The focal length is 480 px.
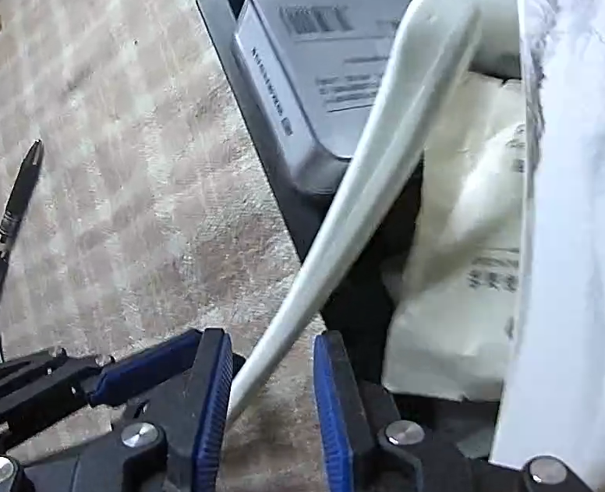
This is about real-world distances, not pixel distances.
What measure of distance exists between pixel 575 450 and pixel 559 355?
0.02 meters

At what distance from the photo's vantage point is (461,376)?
0.380ft

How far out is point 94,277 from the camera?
0.24m

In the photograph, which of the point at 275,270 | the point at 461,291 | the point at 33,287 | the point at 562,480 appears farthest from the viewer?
the point at 33,287

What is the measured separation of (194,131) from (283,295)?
8.8 cm

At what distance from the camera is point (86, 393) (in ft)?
0.56

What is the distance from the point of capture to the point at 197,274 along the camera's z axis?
21.3cm

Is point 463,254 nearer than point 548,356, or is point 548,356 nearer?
point 548,356

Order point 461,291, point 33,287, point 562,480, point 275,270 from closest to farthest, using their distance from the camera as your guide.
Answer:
point 562,480 < point 461,291 < point 275,270 < point 33,287

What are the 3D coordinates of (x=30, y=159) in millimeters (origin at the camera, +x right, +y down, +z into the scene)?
(-174, -54, 271)

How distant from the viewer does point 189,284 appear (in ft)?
0.71

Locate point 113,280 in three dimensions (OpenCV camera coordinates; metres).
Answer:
(-0.098, 0.019, 0.238)

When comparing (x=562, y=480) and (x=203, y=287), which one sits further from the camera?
(x=203, y=287)

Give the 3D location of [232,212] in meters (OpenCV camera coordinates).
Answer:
(-0.030, -0.014, 0.205)

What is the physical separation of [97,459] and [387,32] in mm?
139

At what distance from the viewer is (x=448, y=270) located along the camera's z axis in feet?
0.40

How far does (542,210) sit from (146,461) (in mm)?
81

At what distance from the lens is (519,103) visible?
119 mm

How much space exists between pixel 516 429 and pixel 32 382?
0.18 m

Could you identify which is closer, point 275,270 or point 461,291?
point 461,291

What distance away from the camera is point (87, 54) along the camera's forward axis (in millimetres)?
255

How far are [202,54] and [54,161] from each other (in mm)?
122

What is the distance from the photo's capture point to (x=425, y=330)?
12.0 cm
